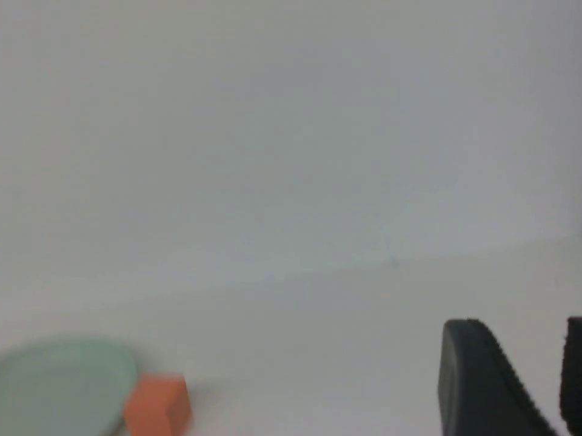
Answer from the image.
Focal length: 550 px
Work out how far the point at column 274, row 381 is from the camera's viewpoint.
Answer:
Approximately 45.7cm
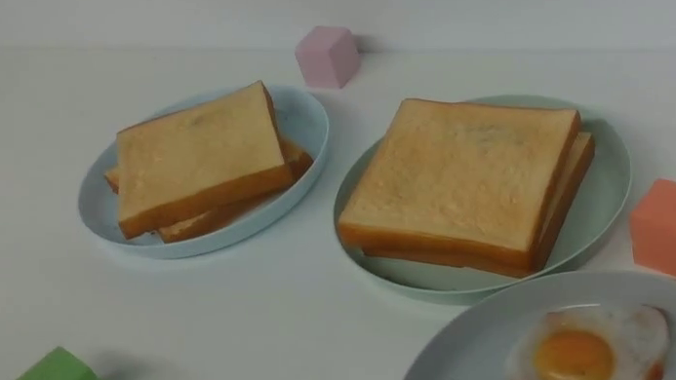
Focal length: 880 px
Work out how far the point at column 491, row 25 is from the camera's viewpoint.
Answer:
Approximately 68.7cm
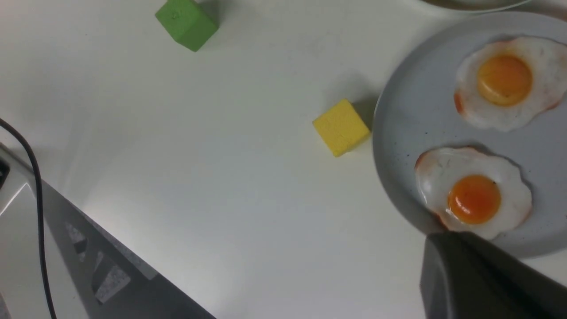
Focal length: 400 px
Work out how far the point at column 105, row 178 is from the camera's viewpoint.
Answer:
Approximately 44.0cm
